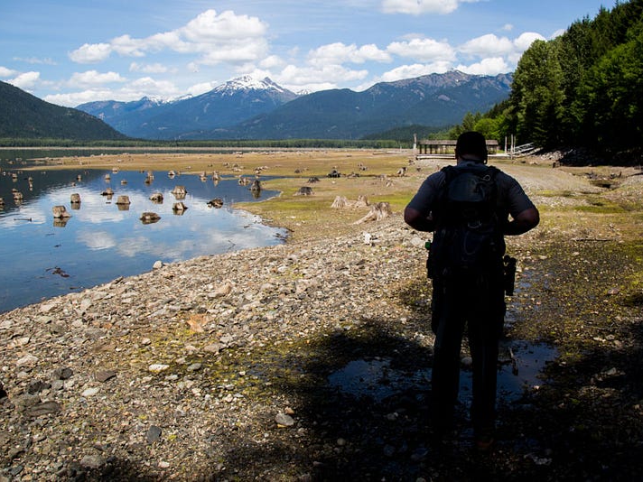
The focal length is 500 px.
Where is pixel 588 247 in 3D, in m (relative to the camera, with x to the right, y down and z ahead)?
(9.30, 0.23, 17.76)

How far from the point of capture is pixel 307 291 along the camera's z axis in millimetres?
13737

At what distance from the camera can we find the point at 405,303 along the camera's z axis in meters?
12.9

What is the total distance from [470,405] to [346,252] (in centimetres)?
1081

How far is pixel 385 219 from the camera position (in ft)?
103

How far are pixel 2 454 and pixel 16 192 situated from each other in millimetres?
65796

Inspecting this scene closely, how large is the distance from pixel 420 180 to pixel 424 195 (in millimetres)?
53704

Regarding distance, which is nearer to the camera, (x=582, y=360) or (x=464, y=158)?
(x=464, y=158)

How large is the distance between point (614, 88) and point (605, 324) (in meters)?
57.0

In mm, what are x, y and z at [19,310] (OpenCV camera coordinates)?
(-10261, 2376, 16807)

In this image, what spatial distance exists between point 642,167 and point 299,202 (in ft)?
111

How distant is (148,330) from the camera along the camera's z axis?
463 inches

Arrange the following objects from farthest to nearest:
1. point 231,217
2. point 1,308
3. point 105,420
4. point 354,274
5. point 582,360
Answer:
point 231,217 > point 1,308 > point 354,274 > point 582,360 > point 105,420

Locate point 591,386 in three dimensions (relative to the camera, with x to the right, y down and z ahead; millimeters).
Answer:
(4245, 2290, 8001)

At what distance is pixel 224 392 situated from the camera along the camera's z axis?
27.8 ft

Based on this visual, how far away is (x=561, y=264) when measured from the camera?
1592 centimetres

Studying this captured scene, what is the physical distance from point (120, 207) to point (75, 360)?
4373 cm

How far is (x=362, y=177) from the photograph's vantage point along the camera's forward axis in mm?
73174

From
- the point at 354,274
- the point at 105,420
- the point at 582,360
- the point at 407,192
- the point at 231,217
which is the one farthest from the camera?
the point at 407,192

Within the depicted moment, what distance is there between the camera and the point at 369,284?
14.4 metres

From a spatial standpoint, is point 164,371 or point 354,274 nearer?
point 164,371

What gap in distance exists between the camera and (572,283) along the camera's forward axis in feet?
45.5

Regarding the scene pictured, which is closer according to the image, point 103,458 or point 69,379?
point 103,458
